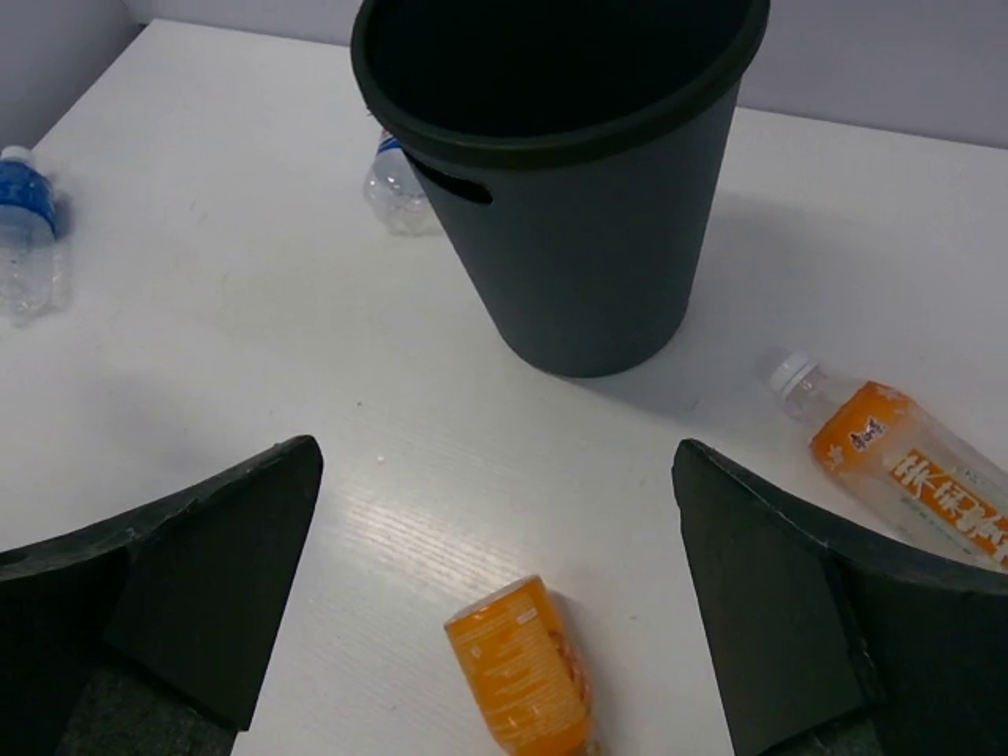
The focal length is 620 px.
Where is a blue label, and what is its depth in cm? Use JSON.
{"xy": [25, 189], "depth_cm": 63.2}
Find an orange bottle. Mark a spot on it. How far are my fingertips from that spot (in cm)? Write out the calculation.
Where the fingertips would meet: pixel (493, 453), depth ≈ 14.9 cm
Orange bottle: pixel (933, 487), depth ≈ 33.3 cm
Forward = object depth - fingertip depth = 33.3 - 14.9 = 18.4 cm
Right of the fingertips ≈ 23.2 cm
Down from the fingertips ≈ 4.3 cm
Total distance = sqrt(forward^2 + right^2 + down^2) = sqrt(18.4^2 + 23.2^2 + 4.3^2) = 29.9 cm
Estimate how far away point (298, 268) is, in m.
0.564
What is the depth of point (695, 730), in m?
0.353
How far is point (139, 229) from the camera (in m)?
0.626
